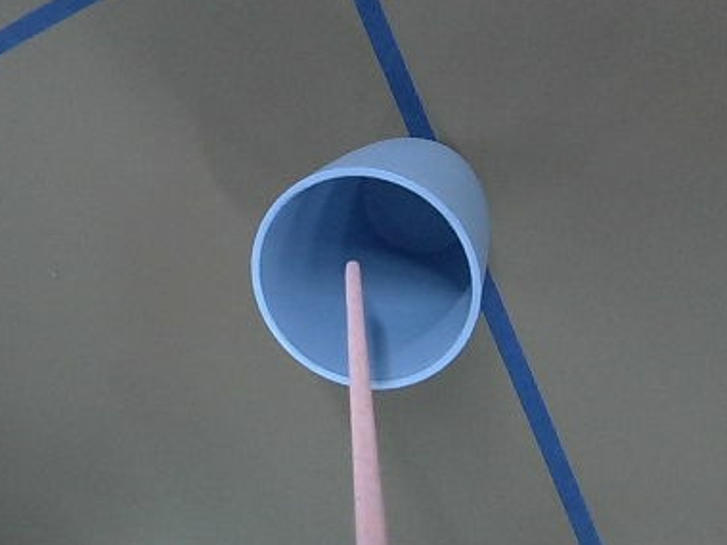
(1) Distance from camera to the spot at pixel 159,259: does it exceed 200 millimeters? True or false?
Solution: True
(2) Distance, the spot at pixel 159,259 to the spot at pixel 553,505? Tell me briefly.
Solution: Roughly 224 millimeters in a straight line.
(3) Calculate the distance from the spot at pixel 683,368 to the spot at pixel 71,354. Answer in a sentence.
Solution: I'd say 304 millimeters.
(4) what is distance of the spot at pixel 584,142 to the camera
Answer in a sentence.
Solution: The spot at pixel 584,142 sits about 366 millimeters away.
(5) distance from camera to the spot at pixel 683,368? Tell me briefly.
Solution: Roughly 389 millimeters.
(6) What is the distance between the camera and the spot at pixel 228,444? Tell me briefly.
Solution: Somewhere near 463 millimeters.
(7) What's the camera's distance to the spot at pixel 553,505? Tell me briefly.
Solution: Depth: 427 millimeters.
